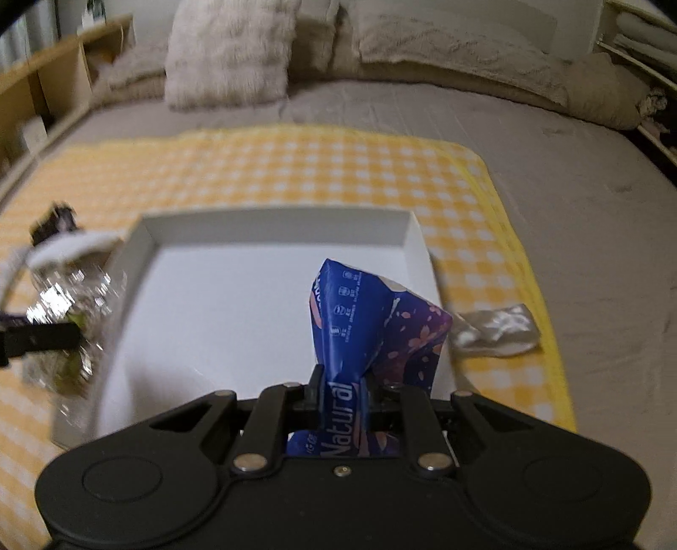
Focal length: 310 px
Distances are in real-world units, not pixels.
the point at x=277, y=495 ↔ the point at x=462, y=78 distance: 0.997 m
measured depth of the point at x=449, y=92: 0.718 m
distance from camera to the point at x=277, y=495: 0.047 m
